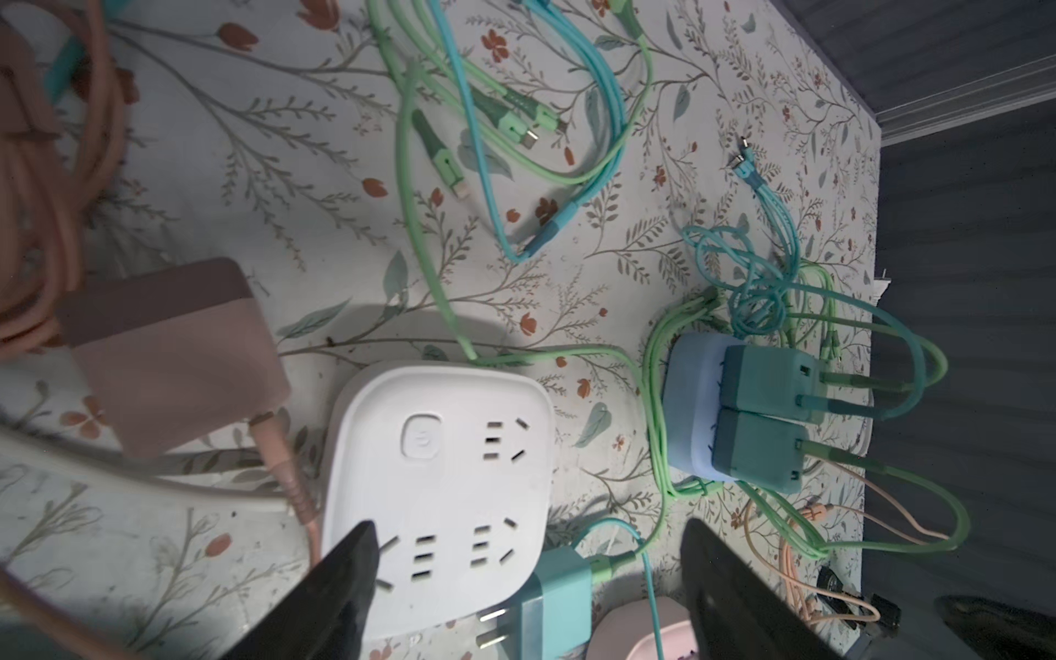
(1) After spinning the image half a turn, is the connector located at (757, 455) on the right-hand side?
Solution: No.
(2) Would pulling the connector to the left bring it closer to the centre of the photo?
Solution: Yes.
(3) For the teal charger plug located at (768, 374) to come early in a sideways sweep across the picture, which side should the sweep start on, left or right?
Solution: Right.
